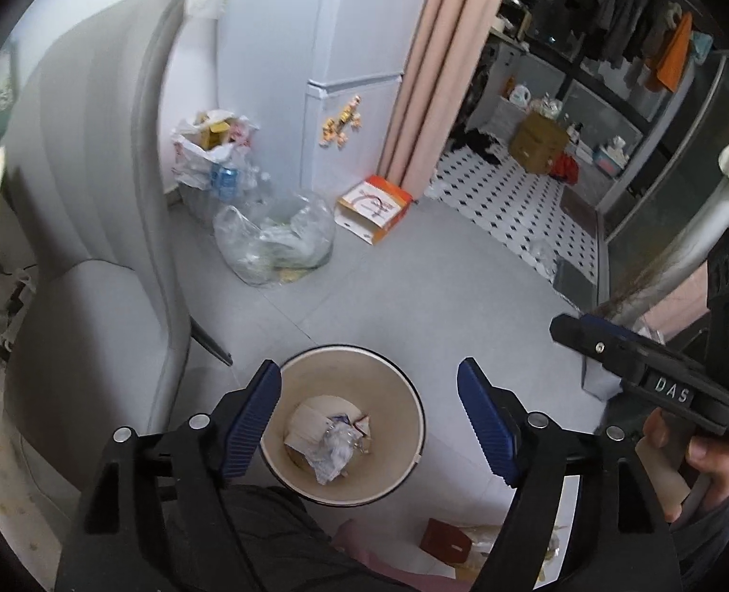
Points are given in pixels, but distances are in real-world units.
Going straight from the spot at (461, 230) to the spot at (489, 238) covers 0.156 meters.
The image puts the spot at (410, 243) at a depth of 1.171 meters.
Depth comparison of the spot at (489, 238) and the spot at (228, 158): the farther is the spot at (489, 238).
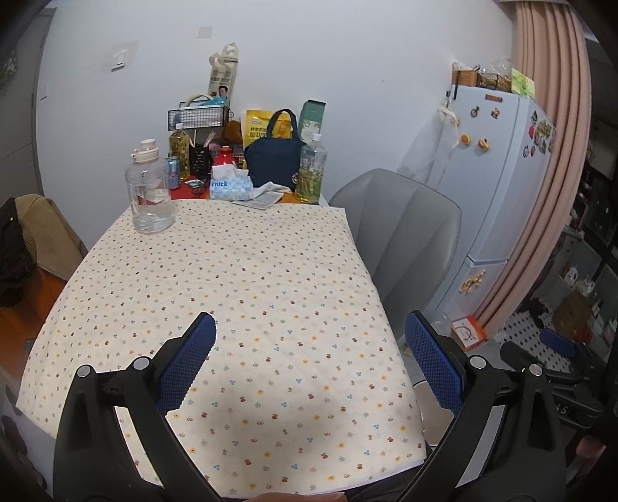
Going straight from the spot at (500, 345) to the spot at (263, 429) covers 1.830 meters.
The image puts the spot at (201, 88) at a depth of 0.826 meters.
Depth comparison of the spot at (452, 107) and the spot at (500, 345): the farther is the spot at (500, 345).
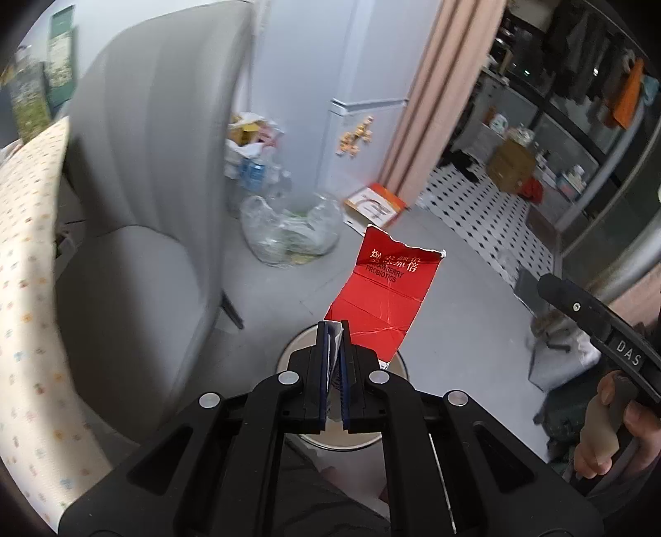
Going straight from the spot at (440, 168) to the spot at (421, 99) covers 1.041 meters.
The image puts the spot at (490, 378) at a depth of 0.865 meters.
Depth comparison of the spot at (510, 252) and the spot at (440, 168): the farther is the spot at (440, 168).
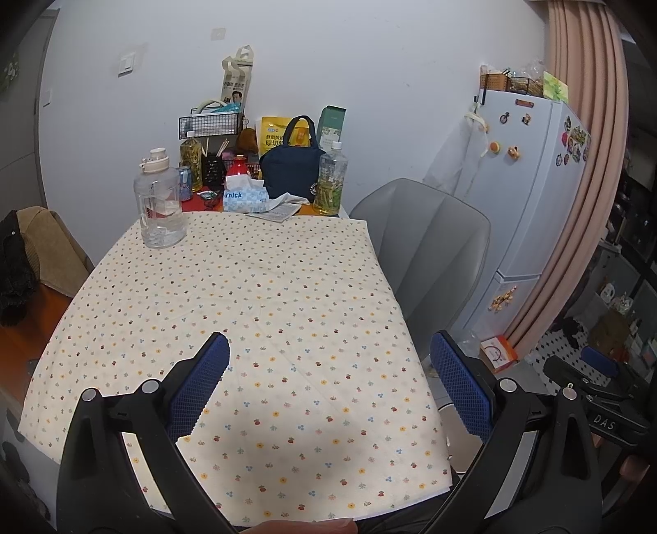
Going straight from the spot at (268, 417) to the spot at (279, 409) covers 0.019 meters.
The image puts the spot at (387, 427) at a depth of 0.268 meters.
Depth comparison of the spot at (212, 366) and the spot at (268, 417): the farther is the spot at (268, 417).
